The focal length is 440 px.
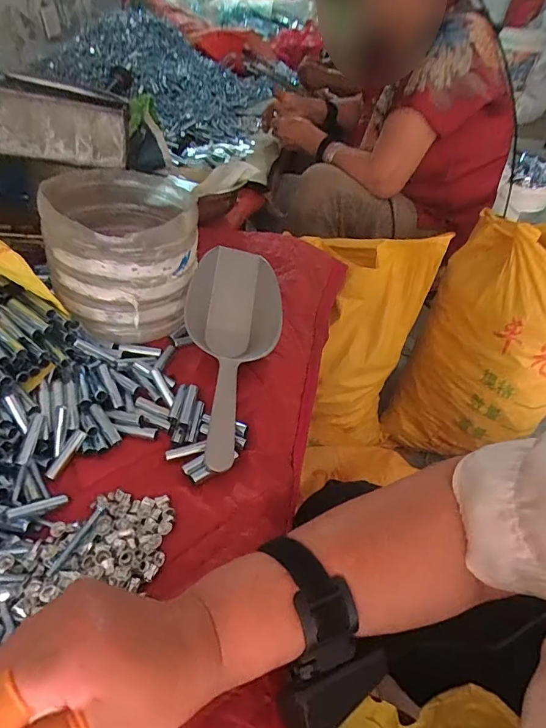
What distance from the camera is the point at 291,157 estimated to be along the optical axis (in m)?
1.005

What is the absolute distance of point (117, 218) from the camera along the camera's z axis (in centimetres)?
52.5

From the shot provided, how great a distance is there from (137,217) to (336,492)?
389mm

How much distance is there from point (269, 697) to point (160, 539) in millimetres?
130

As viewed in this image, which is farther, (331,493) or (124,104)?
(124,104)

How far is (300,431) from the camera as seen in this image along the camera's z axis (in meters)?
0.474

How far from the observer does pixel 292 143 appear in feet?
3.086

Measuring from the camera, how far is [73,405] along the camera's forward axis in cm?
41.8

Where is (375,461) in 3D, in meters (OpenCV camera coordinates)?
(0.184, 0.174, 0.784)

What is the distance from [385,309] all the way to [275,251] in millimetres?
252

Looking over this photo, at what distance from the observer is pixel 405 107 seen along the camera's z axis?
2.543ft

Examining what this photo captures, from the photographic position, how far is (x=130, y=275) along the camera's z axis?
1.396 feet

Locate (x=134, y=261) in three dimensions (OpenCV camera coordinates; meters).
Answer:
(-0.133, -0.099, 0.421)

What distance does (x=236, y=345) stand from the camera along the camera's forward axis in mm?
533

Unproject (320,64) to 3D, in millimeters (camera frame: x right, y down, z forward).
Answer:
(140, -885, 1296)

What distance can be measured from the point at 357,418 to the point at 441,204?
0.516m

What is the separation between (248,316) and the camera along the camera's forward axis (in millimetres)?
532

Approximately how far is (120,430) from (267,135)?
84.8 centimetres

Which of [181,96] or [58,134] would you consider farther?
[181,96]

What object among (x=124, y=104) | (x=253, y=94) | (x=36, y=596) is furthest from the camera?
(x=253, y=94)

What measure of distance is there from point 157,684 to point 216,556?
0.134m

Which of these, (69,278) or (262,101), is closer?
(69,278)

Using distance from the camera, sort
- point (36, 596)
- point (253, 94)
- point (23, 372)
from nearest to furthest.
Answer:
point (36, 596) → point (23, 372) → point (253, 94)
